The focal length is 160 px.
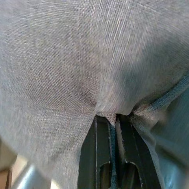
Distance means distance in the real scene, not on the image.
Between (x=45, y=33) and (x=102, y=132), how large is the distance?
5.4 centimetres

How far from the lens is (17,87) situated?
98 mm

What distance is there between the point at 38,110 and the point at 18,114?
0.68 inches

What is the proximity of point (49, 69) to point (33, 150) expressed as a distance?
0.244 feet

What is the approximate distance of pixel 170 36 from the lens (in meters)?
0.068

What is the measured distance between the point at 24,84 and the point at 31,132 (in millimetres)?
38

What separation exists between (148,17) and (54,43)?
4.2cm

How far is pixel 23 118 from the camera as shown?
0.109 meters

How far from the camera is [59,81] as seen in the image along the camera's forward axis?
3.38 inches

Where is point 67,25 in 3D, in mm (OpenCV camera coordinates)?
(-11, -29, 66)

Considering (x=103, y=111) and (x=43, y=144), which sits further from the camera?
(x=43, y=144)

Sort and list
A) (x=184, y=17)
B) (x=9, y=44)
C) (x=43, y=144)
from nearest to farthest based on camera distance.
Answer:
(x=184, y=17) < (x=9, y=44) < (x=43, y=144)

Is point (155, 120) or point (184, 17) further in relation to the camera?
point (155, 120)

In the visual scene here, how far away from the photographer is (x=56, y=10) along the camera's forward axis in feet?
0.219

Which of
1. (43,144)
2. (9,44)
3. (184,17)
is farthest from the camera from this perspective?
(43,144)

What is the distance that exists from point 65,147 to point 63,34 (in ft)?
0.242

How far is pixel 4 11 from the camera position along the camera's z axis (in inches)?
3.03

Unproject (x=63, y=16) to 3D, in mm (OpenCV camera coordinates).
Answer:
(-13, -32, 66)

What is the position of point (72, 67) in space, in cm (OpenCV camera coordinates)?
(-1.1, -1.4, 8.1)

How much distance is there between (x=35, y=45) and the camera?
0.076 metres

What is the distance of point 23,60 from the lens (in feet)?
0.278

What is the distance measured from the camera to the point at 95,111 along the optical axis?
0.307ft

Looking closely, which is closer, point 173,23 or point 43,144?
point 173,23
